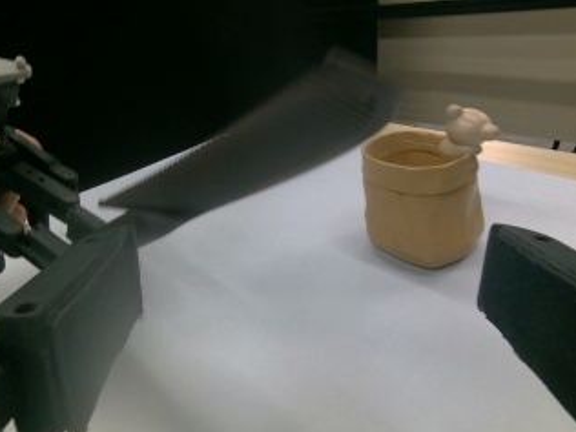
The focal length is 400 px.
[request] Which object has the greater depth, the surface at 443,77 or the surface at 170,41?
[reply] the surface at 443,77
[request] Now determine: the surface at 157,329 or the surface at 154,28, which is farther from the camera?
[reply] the surface at 154,28
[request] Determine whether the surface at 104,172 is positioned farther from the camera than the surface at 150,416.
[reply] yes
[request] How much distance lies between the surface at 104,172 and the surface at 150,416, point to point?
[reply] 1085 millimetres
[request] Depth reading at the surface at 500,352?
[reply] 217 millimetres
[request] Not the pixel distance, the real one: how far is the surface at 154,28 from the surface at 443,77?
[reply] 1080 millimetres
